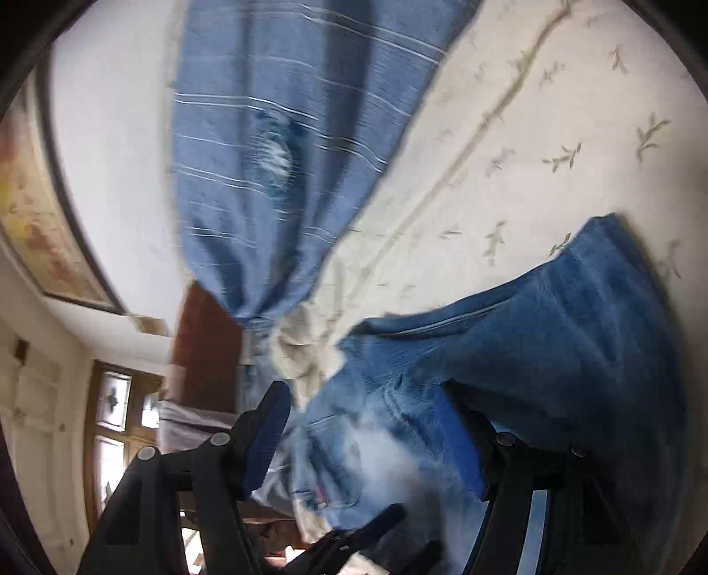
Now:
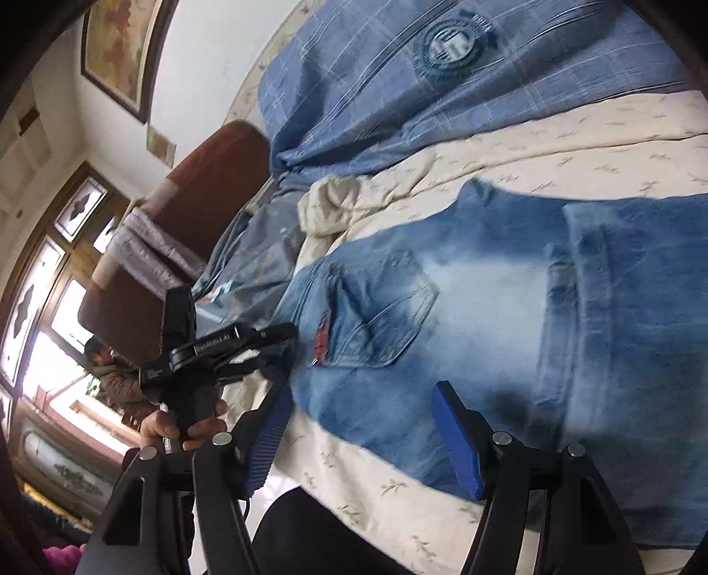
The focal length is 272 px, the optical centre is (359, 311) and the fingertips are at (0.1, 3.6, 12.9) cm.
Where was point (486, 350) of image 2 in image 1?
[397, 482]
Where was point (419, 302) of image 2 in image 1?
[354, 458]
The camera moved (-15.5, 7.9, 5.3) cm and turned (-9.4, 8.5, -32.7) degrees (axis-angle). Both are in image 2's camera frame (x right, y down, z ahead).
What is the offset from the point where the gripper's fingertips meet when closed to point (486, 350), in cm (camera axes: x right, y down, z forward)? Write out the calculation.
Match in image 1: (397, 482)
Lens distortion: too large to triangulate
Depth by eye ≈ 15.5 cm
Right of the camera ≈ 7.9 cm
Down from the camera ≈ 2.4 cm
From the fingertips = (right, down, depth) - fingertips = (7.9, 2.4, 15.5) - (0.1, 3.6, 12.9) = (7.8, -1.2, 2.6) cm
Would the fingertips close on that exact spot? no
